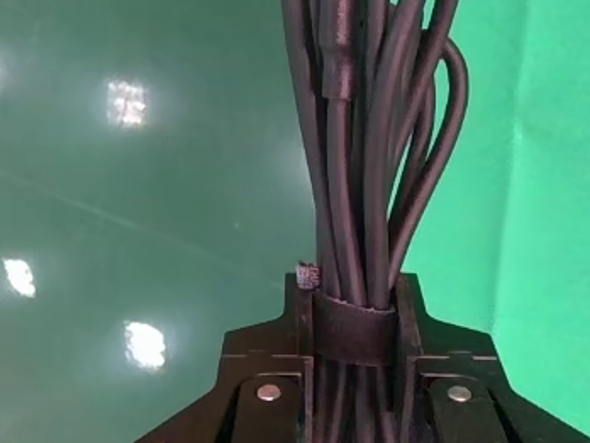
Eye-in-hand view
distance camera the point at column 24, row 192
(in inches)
28.5 in
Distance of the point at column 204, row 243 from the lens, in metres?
0.563 m
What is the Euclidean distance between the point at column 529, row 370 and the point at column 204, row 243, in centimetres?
26.3 cm
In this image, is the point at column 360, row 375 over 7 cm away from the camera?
yes
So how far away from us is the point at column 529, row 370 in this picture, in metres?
0.405 m
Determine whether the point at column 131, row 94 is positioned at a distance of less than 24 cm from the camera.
no
